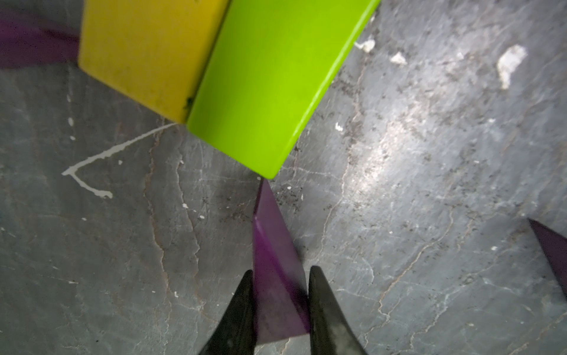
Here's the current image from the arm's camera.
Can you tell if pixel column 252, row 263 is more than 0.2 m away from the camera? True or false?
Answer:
False.
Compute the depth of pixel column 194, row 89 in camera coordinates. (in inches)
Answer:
2.0 in.
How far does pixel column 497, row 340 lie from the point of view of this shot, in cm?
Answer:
11.7 cm.
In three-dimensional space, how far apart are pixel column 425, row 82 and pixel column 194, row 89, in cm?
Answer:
7.9 cm.
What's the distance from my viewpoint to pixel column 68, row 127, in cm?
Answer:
8.9 cm.
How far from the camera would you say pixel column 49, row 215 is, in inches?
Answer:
4.2 in.
